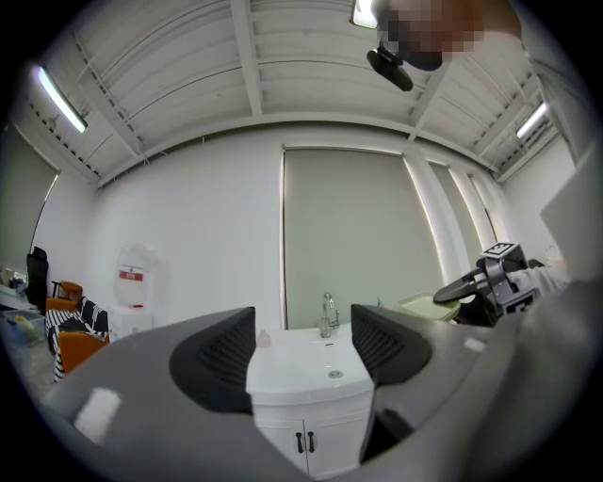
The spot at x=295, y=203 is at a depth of 118.8 cm.
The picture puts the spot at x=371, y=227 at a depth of 115.5 cm.
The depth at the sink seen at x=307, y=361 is 52.4 cm.
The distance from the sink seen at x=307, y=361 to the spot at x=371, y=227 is 107.4 cm.
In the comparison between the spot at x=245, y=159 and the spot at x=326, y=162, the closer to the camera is the spot at x=245, y=159.
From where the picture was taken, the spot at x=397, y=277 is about 102.7 cm away.
